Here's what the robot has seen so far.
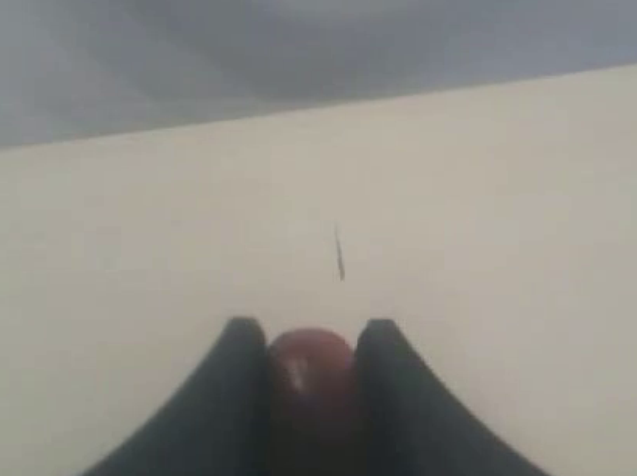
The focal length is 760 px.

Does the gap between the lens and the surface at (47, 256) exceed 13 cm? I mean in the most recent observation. yes
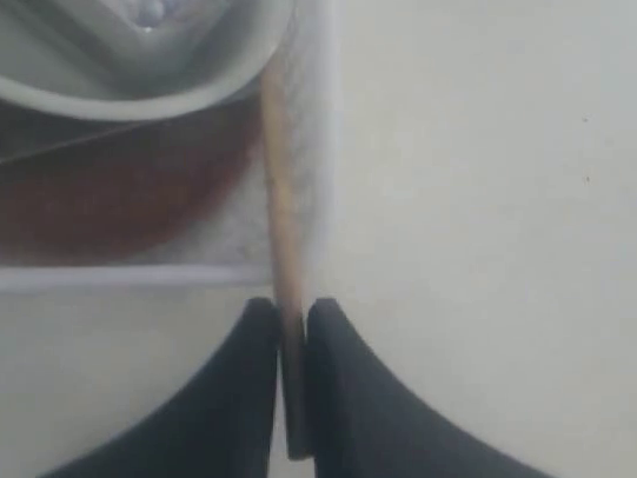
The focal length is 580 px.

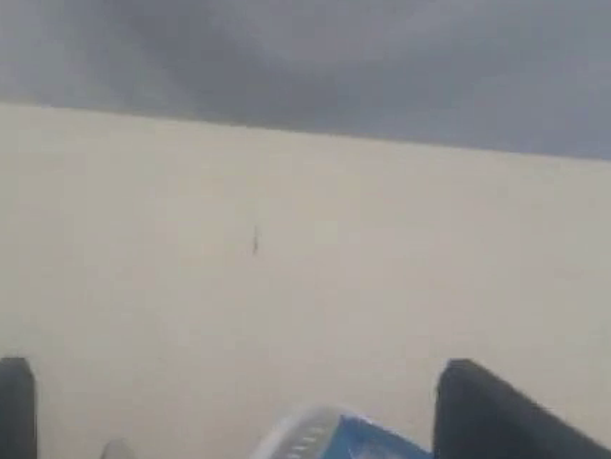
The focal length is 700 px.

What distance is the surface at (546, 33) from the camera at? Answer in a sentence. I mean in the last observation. The range from the camera to the surface at (546, 33) is 61.2 cm.
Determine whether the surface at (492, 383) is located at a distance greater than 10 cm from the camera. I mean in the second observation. yes
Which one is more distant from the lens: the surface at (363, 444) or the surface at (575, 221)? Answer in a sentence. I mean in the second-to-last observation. Of the surface at (363, 444) and the surface at (575, 221), the camera is farther from the surface at (575, 221).
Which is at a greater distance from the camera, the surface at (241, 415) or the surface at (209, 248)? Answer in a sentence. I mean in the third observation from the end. Out of the surface at (241, 415) and the surface at (209, 248), the one further from the camera is the surface at (209, 248).
